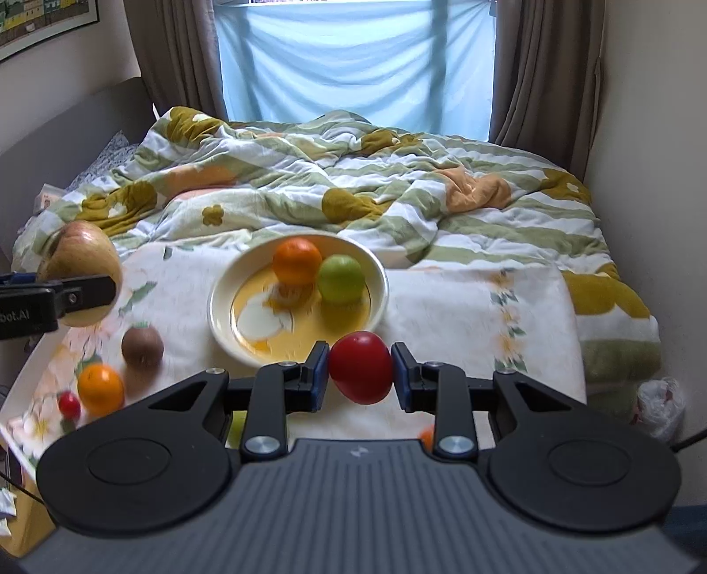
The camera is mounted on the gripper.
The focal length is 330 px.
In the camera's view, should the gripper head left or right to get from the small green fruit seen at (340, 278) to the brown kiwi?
Left
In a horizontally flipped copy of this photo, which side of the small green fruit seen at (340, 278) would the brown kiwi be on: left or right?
Right
